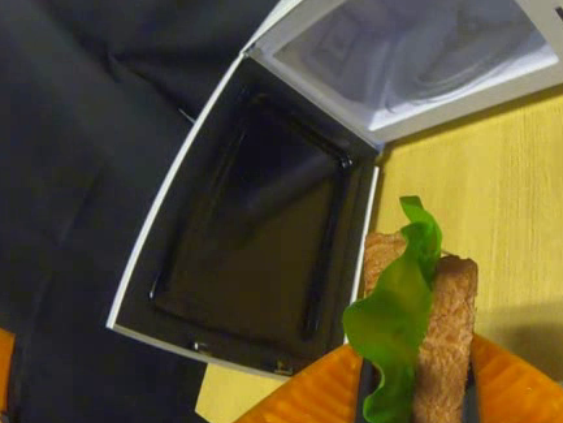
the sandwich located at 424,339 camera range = 11.7 centimeters
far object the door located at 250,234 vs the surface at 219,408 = the surface at 219,408
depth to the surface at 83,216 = 129.9 centimeters
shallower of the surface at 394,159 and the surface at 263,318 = the surface at 263,318
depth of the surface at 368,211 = 46.4 centimeters
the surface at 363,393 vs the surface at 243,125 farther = the surface at 243,125
